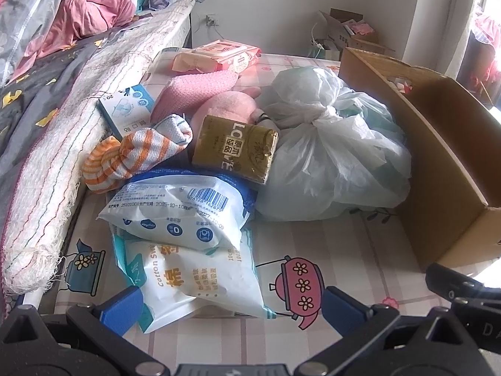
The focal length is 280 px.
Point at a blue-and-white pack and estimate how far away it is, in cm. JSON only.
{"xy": [195, 209], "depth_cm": 22.7}
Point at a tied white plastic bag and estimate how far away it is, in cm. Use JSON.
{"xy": [331, 164], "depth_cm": 25.4}
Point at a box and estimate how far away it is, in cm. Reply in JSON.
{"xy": [463, 212], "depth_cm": 19.7}
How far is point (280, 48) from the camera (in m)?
1.775
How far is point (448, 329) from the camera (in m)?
0.070
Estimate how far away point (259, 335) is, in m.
0.227
